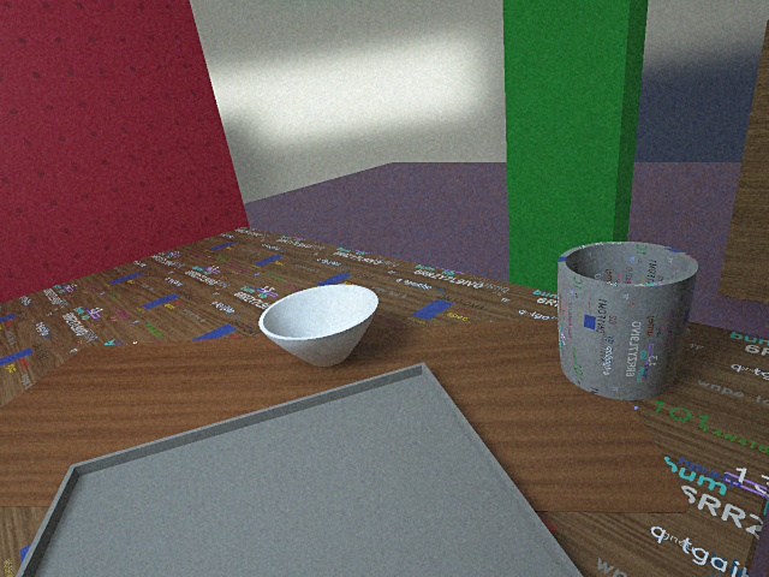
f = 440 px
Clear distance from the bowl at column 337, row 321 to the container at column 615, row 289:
13.9 cm
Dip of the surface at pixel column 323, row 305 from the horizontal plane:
56 deg
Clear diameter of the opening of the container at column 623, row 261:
7.1 cm
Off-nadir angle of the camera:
67 deg
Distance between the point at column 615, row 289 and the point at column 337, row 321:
23.9 cm
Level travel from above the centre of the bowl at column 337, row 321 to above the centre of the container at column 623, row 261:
23.0 cm
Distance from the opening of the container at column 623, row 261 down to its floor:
8.1 cm
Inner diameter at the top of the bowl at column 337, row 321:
9.5 cm
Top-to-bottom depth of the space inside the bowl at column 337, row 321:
4.5 cm
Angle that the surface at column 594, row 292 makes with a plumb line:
0 deg
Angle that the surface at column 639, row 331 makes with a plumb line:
1 deg
